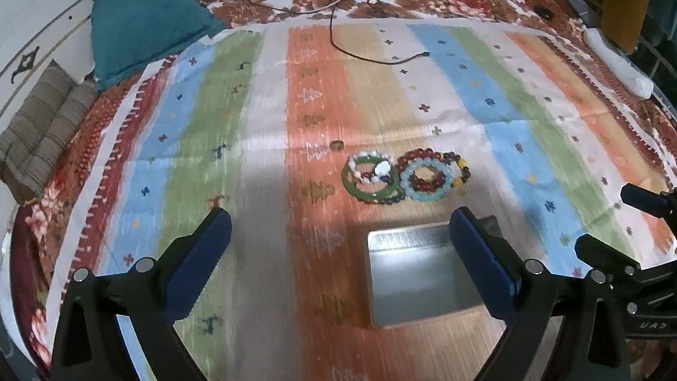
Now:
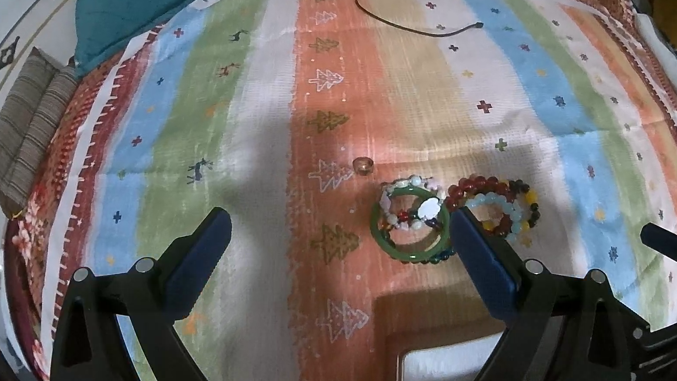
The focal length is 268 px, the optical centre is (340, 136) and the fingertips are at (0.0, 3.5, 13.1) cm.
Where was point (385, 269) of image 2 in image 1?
[354, 207]
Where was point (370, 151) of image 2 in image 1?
[341, 136]
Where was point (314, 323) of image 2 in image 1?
[305, 243]
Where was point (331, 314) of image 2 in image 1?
[318, 237]
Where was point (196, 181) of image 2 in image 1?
[217, 159]
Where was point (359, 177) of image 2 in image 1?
[334, 152]
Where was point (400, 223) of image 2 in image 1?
[363, 178]
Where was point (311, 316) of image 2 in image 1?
[303, 238]
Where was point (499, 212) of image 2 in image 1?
[436, 171]
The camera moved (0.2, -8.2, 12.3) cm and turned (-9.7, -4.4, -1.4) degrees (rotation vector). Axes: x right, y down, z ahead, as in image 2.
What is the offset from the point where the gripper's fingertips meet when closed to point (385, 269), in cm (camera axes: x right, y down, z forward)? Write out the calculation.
Same point in image 1: (354, 207)
Lens distortion: too large to triangulate
Estimated depth ≈ 20.9 cm
Right of the camera ≈ 3.9 cm
Down from the camera ≈ 11.5 cm
From the fingertips = (right, down, depth) − fingertips = (3.9, 11.5, 20.9) − (0.0, 3.5, 13.1) = (3.9, 8.0, 7.8) cm
If I closed now, would that point be between the fingertips? no
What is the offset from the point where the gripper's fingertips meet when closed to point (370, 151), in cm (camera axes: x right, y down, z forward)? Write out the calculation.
Same point in image 1: (341, 136)
Lens distortion: small
Corrected for the turn = (341, 136) rotated by (9.7, 4.4, 1.4) degrees = (362, 90)
Shift in y = 90 − 151 = -61 px
Pixels from centre = 90 − 136 = -46 px
Depth = (focal length × move down − pixels from centre × move ahead) ÷ shift = (268 × (-8.2) − (-46) × 12.3) ÷ (-61) = (-2197.6 − (-565.8)) ÷ (-61) = -1631.8 ÷ (-61) = 26.8 cm
Right of the camera = (x − centre x) × depth ÷ focal length = (370 − 340) × 26.8 ÷ 268 = 3.0 cm
Down from the camera = (y − centre y) × depth ÷ focal length = (151 − 136) × 26.8 ÷ 268 = 1.5 cm
From the fingertips = (right, down, depth) − fingertips = (3.0, 1.5, 26.8) − (0.0, 3.5, 13.1) = (3.0, -2.0, 13.7) cm
If I closed now, would that point be between the fingertips? no
